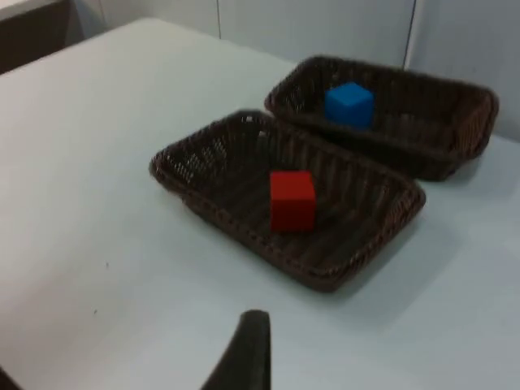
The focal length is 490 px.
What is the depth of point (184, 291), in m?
0.528
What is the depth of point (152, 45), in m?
1.010
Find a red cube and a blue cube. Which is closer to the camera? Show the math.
Red cube: at (293, 195), depth: about 54.5 cm
Blue cube: at (349, 103), depth: about 68.2 cm
Comparison: 54.5 < 68.2
Closer: red cube
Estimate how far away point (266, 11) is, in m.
0.916
